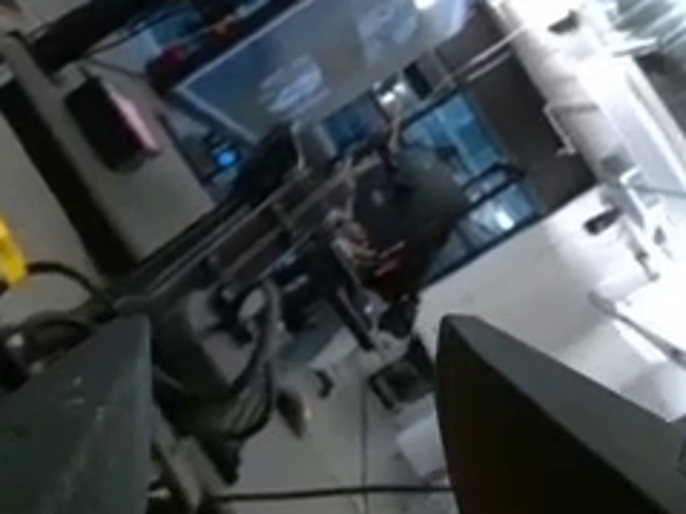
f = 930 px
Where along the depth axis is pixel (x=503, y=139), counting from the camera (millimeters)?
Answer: Roughly 5209 millimeters from the viewpoint.
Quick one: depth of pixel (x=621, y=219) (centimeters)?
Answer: 520.4 centimeters or so.
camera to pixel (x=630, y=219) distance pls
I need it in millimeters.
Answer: I'd estimate 5205 millimeters.
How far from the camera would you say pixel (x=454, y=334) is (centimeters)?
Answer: Looks like 10.5 centimeters.
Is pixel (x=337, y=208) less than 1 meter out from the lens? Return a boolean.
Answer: true
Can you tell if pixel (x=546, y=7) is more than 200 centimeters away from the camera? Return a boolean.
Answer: true
